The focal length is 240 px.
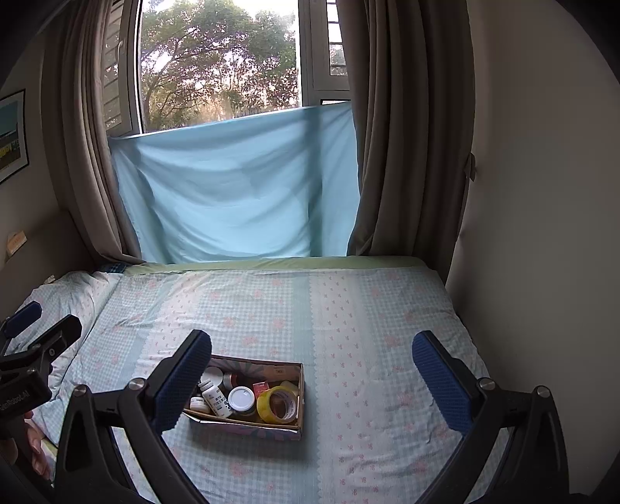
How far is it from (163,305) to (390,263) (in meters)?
0.920

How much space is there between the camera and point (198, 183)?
991 millimetres

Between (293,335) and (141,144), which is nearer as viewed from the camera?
(293,335)

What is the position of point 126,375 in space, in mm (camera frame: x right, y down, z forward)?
(-585, 352, 525)

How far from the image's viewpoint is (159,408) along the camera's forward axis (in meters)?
0.060

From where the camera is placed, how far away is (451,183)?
0.759m

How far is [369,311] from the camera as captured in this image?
73.5cm

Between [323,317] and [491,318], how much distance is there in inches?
24.60

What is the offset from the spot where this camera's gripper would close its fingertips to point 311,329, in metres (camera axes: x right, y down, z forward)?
(0.003, 0.157, 0.565)

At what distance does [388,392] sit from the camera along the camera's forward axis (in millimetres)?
515

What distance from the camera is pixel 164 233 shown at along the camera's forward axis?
1.144 meters

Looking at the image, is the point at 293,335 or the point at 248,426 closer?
the point at 248,426

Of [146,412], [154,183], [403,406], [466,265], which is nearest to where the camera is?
[146,412]

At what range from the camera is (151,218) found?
1.091m

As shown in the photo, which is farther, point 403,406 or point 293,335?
point 293,335

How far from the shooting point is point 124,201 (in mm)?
1018

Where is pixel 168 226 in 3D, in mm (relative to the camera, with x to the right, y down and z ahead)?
(-774, -208, 1121)

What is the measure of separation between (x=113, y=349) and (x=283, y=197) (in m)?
0.958

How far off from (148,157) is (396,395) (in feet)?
4.589

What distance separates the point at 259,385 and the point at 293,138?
0.903 meters

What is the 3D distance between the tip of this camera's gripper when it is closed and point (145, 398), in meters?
0.093

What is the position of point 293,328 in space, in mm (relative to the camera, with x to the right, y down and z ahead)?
(-48, 193, 700)

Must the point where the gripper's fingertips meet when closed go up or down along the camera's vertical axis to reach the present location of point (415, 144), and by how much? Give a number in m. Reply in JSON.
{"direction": "up", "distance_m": 0.458}

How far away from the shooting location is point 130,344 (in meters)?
0.623

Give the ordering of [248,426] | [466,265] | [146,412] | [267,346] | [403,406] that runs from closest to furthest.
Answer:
1. [146,412]
2. [248,426]
3. [403,406]
4. [267,346]
5. [466,265]

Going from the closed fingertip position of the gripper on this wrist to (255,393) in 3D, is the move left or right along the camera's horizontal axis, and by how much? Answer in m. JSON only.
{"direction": "left", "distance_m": 0.131}

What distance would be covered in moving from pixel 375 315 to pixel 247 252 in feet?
2.484
